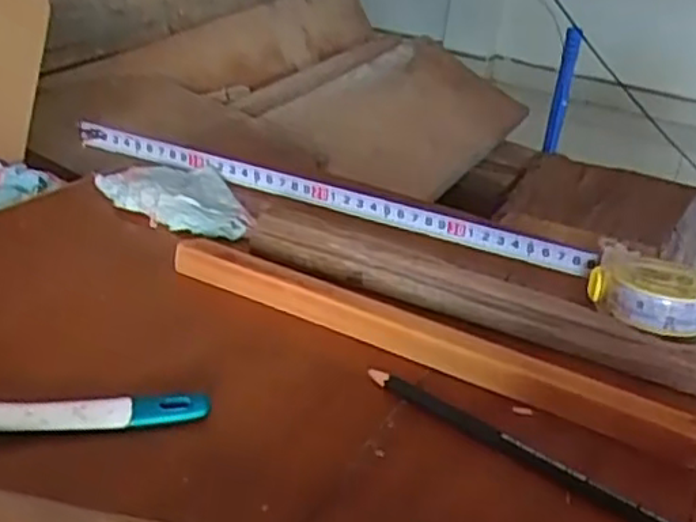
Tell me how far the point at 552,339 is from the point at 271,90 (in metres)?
1.05

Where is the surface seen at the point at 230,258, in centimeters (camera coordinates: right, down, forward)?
(-6.5, -0.1, 44.6)

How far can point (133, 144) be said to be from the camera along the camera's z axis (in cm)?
61.5

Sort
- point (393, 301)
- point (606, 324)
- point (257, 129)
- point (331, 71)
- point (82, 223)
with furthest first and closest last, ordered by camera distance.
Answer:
point (331, 71) > point (257, 129) > point (82, 223) > point (393, 301) > point (606, 324)

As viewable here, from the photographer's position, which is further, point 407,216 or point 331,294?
point 407,216

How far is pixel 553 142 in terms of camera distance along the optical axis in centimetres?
182.4

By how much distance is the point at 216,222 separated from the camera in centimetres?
50.1

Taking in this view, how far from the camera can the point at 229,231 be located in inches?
19.78

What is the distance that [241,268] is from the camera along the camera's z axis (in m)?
0.44

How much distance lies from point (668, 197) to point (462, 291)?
101.1 centimetres

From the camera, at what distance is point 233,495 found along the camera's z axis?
0.31 metres

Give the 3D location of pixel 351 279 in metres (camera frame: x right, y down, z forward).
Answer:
(0.002, 0.011, 0.462)

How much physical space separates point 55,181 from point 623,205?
944 millimetres

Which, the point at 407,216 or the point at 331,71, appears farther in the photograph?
the point at 331,71

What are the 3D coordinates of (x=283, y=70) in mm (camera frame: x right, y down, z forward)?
(-126, -373, 1558)

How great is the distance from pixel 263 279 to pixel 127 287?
0.09 m

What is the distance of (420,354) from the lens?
1.303 ft

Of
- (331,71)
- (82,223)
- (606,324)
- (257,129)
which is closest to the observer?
(606,324)

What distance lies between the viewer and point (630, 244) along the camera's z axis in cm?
108.6

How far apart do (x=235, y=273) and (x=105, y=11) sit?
3.094ft

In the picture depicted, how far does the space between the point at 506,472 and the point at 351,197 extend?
0.26 meters

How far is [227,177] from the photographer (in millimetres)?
588

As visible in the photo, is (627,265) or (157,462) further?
(627,265)
